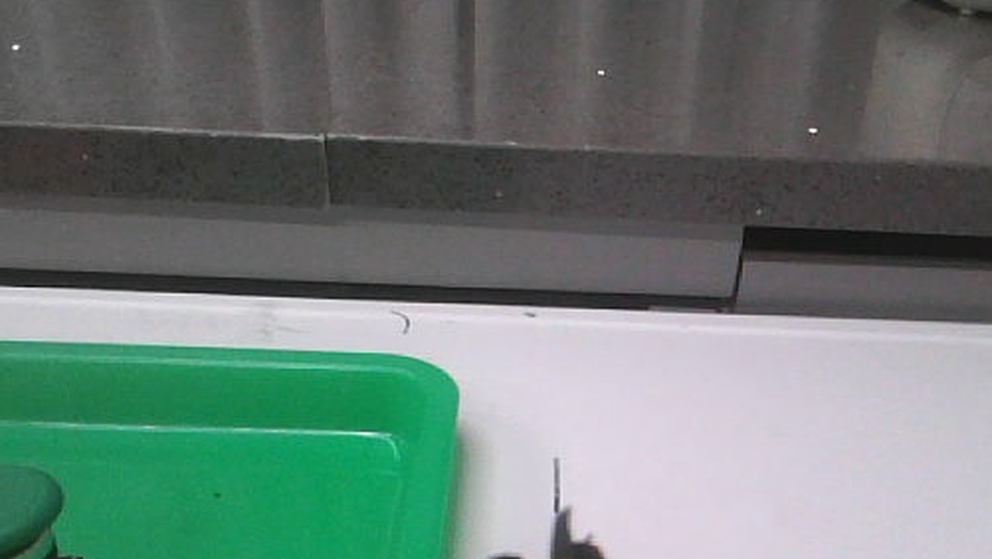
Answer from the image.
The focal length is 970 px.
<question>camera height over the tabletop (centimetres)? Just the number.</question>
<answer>24</answer>
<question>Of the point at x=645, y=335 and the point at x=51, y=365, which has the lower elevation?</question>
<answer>point at x=645, y=335</answer>
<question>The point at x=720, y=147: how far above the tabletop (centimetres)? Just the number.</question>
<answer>9</answer>
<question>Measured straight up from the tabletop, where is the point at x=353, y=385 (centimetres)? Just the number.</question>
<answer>2</answer>
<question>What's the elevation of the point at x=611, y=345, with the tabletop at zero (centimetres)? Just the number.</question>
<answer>0</answer>
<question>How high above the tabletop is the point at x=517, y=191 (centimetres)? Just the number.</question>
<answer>7</answer>
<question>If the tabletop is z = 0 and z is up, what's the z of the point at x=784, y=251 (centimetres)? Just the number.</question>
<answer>3</answer>
